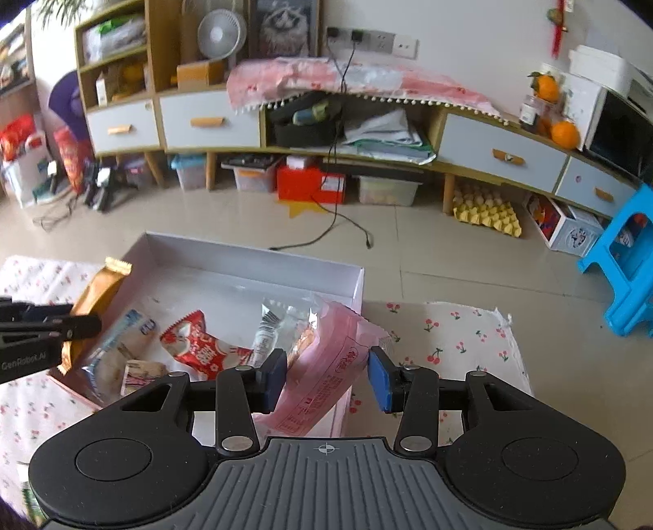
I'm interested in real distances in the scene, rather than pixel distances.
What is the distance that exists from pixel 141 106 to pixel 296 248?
75.4 cm

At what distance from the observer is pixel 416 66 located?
33.80 inches

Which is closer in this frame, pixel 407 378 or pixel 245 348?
pixel 407 378

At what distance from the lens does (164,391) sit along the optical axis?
0.254 ft

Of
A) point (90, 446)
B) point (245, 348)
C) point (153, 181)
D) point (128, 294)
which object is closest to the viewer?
point (90, 446)

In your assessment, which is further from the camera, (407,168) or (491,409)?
(407,168)

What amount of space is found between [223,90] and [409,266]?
76.4 centimetres

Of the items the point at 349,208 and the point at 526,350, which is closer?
the point at 526,350

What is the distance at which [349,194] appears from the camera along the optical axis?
40.56 inches

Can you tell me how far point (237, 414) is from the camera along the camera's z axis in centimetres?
6.8

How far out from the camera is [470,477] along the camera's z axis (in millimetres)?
43

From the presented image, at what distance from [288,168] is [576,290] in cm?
109.3

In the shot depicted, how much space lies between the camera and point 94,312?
7.26 inches

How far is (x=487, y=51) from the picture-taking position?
29.41 inches

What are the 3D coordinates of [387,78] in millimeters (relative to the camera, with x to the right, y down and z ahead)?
(175, -594, 735)

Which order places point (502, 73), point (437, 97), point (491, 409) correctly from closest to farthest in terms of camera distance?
point (491, 409)
point (437, 97)
point (502, 73)

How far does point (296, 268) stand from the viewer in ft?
0.983

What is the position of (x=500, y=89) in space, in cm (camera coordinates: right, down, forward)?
(64.3, -71.6, 83.6)

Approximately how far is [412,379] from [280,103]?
898 mm

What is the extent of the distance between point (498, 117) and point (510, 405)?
930mm

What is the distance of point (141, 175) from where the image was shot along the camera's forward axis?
1023 millimetres

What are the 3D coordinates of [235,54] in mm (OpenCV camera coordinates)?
(-312, -766, 785)

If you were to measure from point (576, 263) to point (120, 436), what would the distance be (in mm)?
1356
